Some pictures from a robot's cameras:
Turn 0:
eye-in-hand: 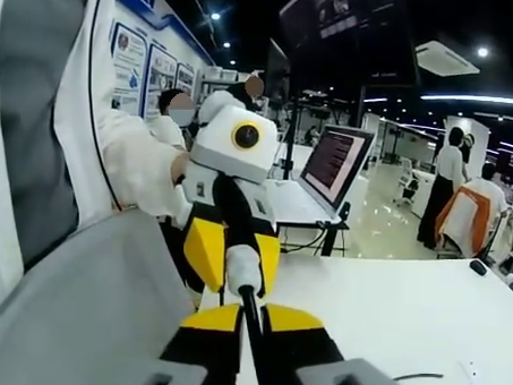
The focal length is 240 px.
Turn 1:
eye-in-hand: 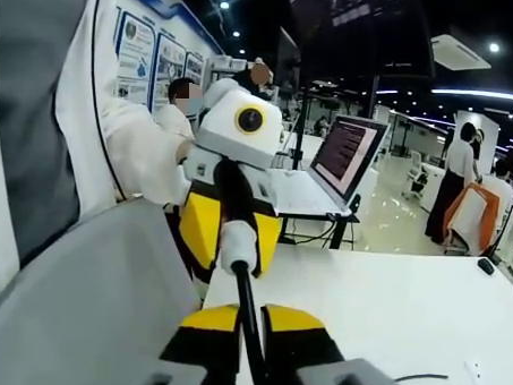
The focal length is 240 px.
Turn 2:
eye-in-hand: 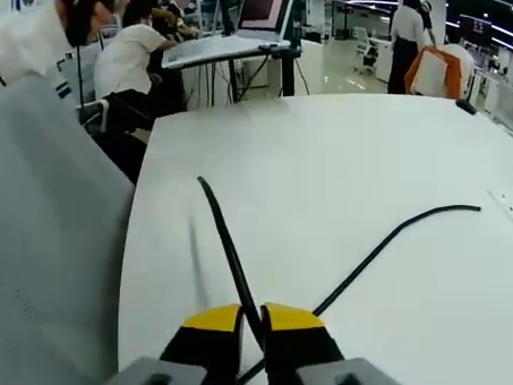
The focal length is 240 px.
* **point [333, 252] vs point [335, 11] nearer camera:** Point [333, 252]
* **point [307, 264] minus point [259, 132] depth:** -8.2 inches
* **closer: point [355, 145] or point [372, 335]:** Point [372, 335]
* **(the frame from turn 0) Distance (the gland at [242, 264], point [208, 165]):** 4.5 inches
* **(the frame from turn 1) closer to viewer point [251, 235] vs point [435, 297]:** Point [251, 235]
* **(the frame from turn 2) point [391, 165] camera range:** 13.1 inches
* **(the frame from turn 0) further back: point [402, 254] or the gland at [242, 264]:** Point [402, 254]
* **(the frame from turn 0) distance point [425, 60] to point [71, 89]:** 151.3 inches
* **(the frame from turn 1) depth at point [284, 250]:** 25.4 inches
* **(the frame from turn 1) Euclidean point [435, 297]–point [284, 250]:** 18.6 inches
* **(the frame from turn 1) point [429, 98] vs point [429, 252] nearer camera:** Point [429, 252]
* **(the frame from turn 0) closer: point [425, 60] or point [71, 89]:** Point [71, 89]
